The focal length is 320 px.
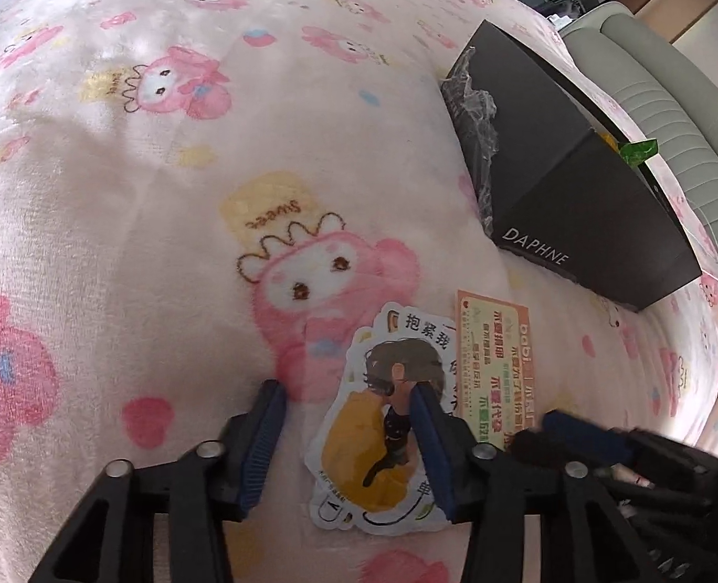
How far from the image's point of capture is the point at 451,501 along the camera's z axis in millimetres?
64

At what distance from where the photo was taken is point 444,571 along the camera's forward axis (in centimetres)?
9.4

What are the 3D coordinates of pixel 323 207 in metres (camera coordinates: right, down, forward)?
(-0.016, -0.039, 0.144)

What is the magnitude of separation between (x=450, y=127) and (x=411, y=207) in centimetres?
13.3

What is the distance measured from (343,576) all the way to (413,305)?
115 mm

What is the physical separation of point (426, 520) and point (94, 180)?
199mm

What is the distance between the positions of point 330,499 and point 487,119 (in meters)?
0.27

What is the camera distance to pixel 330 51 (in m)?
0.21

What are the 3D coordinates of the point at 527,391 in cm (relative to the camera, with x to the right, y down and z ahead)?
(9.2, 5.3, 15.3)

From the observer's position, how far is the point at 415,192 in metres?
0.18

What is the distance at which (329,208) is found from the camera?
14.5cm

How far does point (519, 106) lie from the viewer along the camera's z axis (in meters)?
0.18

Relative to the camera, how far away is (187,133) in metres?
0.13

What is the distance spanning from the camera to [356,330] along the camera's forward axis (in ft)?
0.41

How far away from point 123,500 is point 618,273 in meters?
0.36

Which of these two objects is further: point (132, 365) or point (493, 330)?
point (493, 330)

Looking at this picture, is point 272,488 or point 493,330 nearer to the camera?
point 272,488

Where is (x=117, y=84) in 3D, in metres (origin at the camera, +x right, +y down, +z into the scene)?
(-0.142, -0.127, 0.121)

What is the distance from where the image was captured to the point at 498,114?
8.14 inches

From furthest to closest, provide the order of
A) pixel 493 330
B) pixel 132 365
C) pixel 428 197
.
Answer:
pixel 428 197, pixel 493 330, pixel 132 365

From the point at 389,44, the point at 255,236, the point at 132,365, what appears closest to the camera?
the point at 132,365

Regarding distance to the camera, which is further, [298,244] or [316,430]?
[298,244]

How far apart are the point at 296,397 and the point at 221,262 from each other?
5.6 cm
